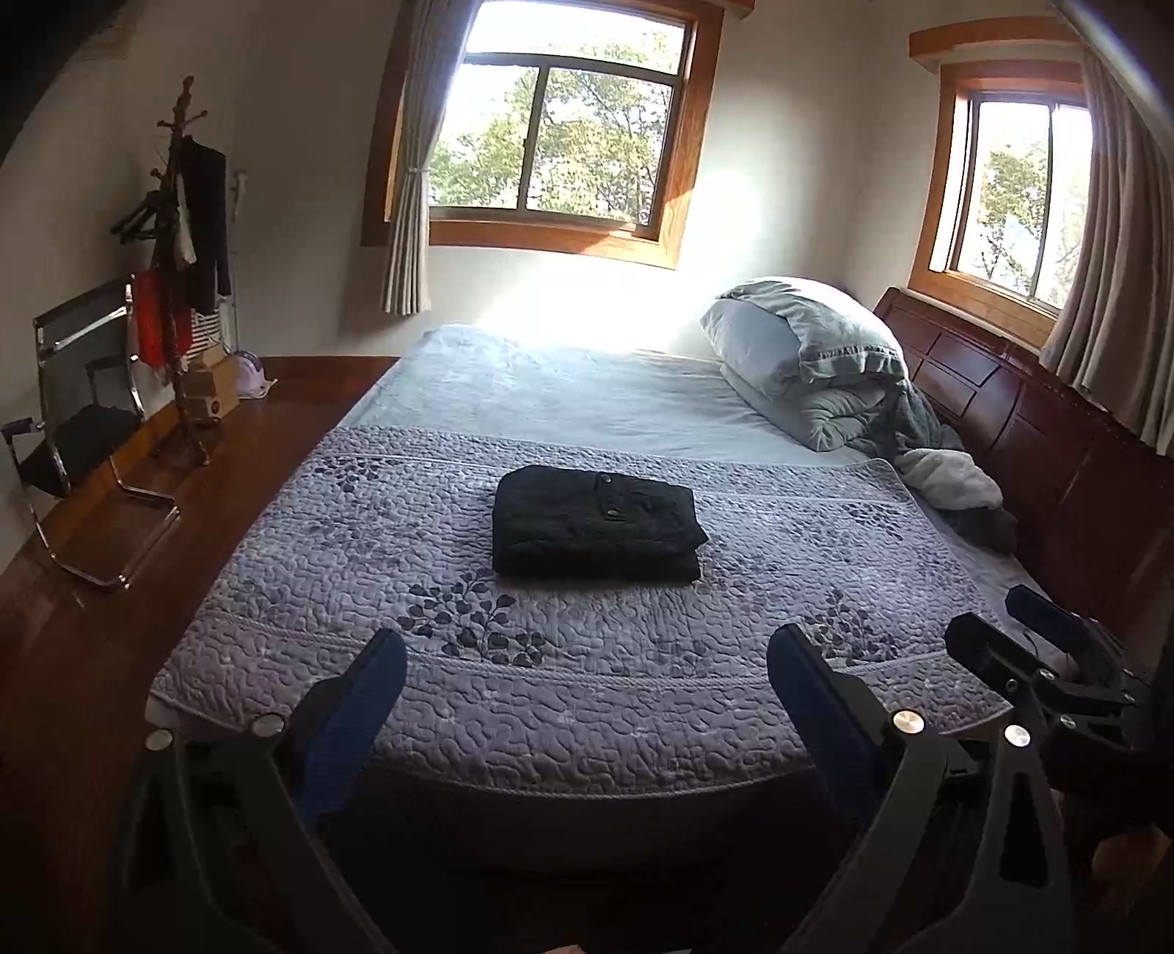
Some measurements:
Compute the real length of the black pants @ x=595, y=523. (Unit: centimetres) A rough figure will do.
Estimated 33 centimetres.
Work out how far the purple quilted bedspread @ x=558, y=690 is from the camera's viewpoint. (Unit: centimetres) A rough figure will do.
Somewhere near 50 centimetres.
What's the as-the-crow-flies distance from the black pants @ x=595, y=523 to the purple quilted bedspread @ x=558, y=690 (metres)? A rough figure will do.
Roughly 0.26 metres.
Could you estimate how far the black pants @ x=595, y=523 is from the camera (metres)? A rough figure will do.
Roughly 0.67 metres from the viewpoint.
